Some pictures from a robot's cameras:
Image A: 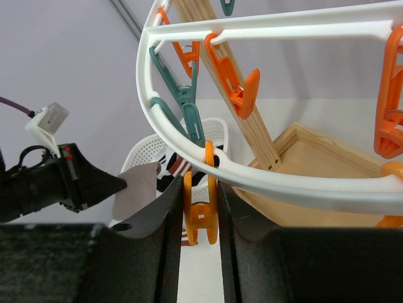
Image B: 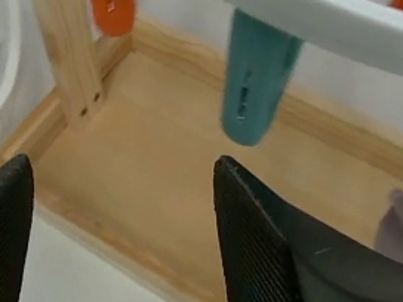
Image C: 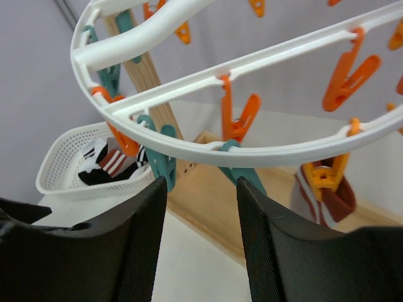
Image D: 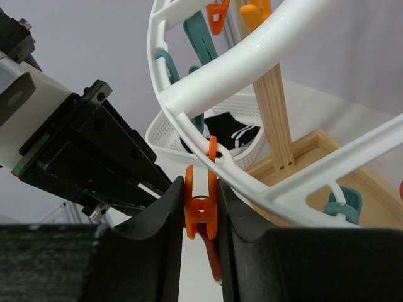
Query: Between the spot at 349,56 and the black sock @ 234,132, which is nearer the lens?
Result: The spot at 349,56
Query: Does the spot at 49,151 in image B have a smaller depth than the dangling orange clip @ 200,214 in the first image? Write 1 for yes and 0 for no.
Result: 0
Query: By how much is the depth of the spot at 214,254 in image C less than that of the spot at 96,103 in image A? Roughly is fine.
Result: 22 cm
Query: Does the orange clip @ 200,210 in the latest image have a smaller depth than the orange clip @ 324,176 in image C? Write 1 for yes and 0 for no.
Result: 1
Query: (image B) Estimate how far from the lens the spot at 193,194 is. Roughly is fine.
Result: 57 cm
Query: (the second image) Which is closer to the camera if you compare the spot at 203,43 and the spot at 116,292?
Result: The spot at 116,292
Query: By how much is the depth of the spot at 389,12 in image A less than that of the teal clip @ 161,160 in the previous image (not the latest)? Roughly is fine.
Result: 9 cm
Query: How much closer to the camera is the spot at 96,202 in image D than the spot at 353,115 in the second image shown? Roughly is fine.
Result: 36 cm
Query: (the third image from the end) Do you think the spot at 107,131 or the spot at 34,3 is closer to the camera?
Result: The spot at 34,3
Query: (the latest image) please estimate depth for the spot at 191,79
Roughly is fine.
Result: 15 cm
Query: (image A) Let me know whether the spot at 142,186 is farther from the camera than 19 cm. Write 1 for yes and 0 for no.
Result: 1
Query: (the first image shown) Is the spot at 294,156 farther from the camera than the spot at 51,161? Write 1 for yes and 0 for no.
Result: 1
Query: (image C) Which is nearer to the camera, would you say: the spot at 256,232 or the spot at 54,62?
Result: The spot at 256,232
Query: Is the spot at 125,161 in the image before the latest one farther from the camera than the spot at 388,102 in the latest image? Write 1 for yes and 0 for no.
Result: 1
